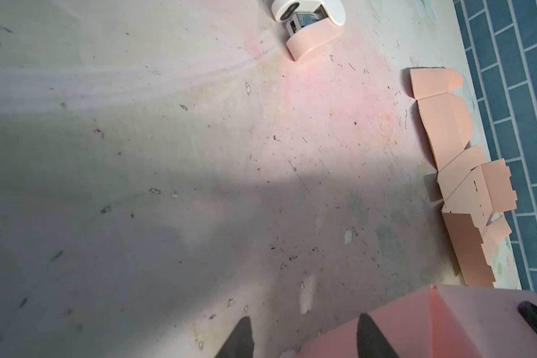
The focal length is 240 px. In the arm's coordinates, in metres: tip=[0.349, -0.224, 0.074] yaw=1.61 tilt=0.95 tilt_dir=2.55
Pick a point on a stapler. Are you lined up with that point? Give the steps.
Stapler: pixel (311, 13)
Going straight down, the gripper lands at: (229, 302)
Gap right in the picture ≈ 0.043 m
Gap up in the picture ≈ 0.201 m
Picture right, in the arm's axes = (cos(yaw), sin(yaw)) = (cos(1.61), sin(1.61)) = (-0.039, 0.999)
Picture up, in the arm's axes = (-sin(yaw), cos(yaw)) = (-0.999, -0.039)
Move = gap right · picture right + gap up · picture up = 0.043 · (-0.039, 0.999) + 0.201 · (-0.999, -0.039) = (-0.202, 0.035) m
Goal = tip + move = (0.349, -0.224) + (-0.202, 0.035) = (0.147, -0.189) m
Length of the move = √((-0.202)² + 0.035²) = 0.205 m
Lined up (within 0.02 m)? 0.205 ≥ 0.02, so no
